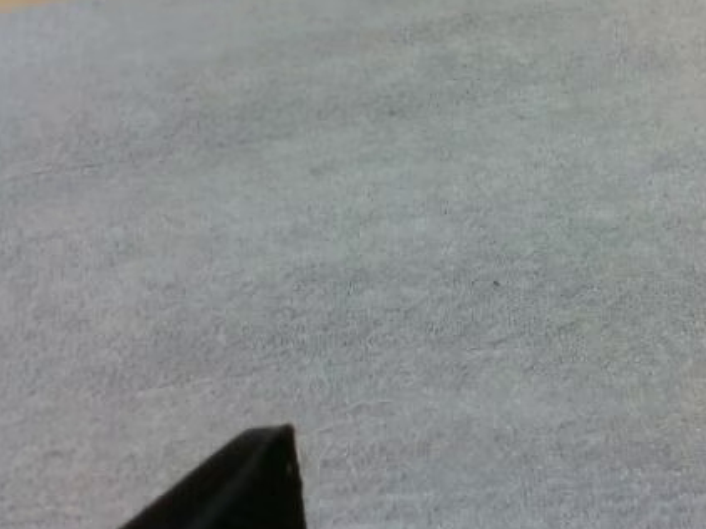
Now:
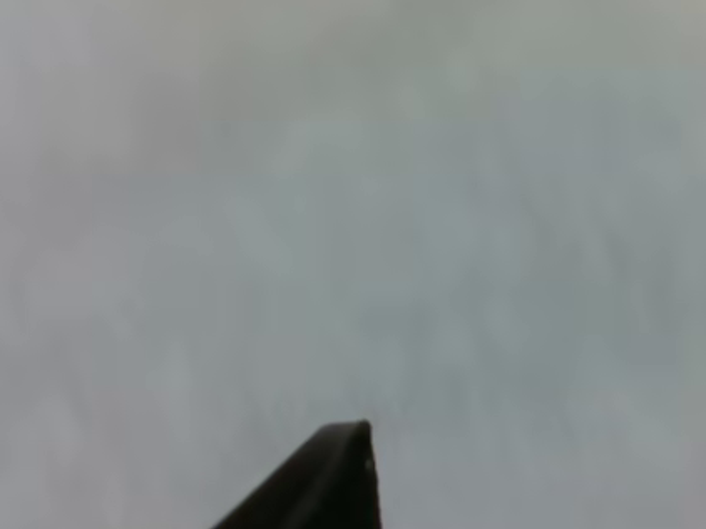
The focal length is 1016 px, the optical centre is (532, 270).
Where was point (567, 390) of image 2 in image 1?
[473, 375]
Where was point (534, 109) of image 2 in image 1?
[514, 169]
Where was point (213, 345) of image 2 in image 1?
[171, 294]
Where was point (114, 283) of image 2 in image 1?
[105, 235]
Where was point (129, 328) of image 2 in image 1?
[103, 270]
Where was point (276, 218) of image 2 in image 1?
[267, 210]
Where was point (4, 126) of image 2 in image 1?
[63, 111]
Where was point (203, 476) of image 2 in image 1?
[118, 392]
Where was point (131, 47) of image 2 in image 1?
[196, 76]
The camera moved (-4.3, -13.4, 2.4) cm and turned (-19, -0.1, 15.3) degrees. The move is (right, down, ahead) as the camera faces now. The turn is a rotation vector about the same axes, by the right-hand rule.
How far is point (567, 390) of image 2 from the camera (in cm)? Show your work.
Same point in image 1: (473, 375)
Lens distortion: small
With the camera's turn undone = (473, 375) rotated by (19, 0.1, -15.3) degrees = (458, 50)
Parallax in y = 50 − 390 = -340 px
Pixels from centre = 50 − 270 = -220 px
Depth = (focal length × move down − pixels from centre × move ahead) / parallax = (1016 × (-13.4) − (-220) × 2.4) / (-340) = (-13614.4 − (-528)) / (-340) = -13086.4 / (-340) = 38.5 cm
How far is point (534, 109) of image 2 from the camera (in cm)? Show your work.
Same point in image 1: (514, 169)
Lens distortion: small
With the camera's turn undone = (514, 169) rotated by (19, 0.1, -15.3) degrees = (438, -183)
Parallax in y = -183 − 109 = -292 px
Pixels from centre = -183 − 270 = -453 px
Depth = (focal length × move down − pixels from centre × move ahead) / parallax = (1016 × (-13.4) − (-453) × 2.4) / (-292) = (-13614.4 − (-1087.2)) / (-292) = -12527.2 / (-292) = 42.9 cm
